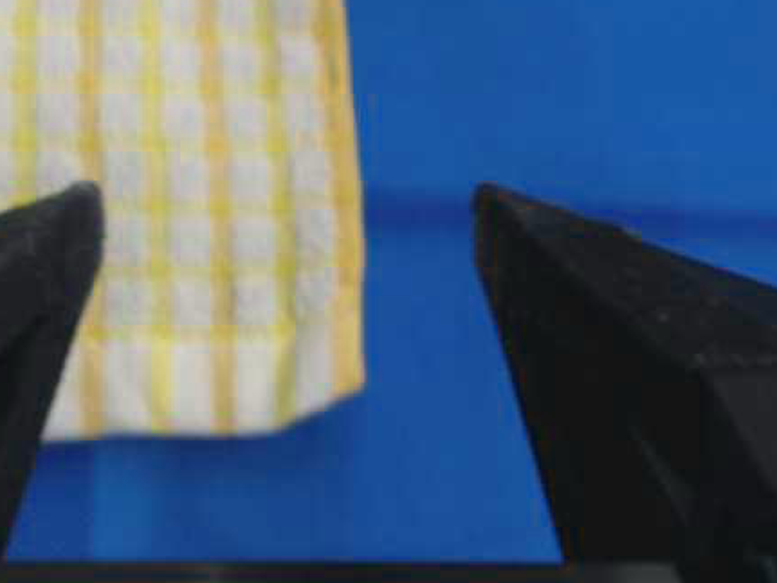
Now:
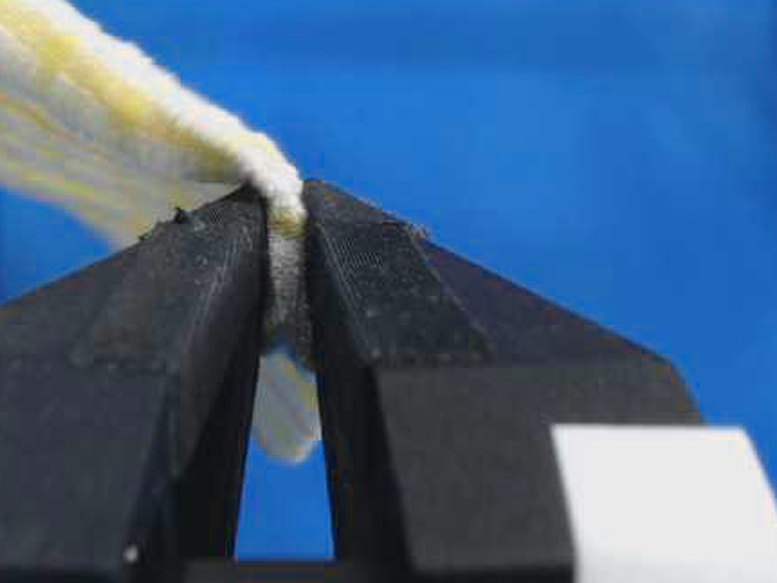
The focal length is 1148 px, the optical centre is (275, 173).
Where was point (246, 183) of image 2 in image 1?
moved
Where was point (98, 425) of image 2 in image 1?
on the gripper
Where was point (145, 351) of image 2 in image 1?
on the gripper
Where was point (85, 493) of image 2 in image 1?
on the gripper
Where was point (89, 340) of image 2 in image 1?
on the gripper
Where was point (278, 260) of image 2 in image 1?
moved
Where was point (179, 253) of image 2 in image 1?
on the gripper
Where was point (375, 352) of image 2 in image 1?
on the gripper
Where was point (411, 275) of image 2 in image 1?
on the gripper
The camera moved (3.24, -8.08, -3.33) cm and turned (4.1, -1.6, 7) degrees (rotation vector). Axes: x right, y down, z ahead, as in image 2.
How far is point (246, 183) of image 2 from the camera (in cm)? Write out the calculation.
Same point in image 1: it moved, so can't triangulate
Depth by eye ≈ 15.3 cm
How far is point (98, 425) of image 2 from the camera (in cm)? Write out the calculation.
Same point in image 1: it moves with the camera, so can't triangulate
Depth by eye ≈ 8.8 cm
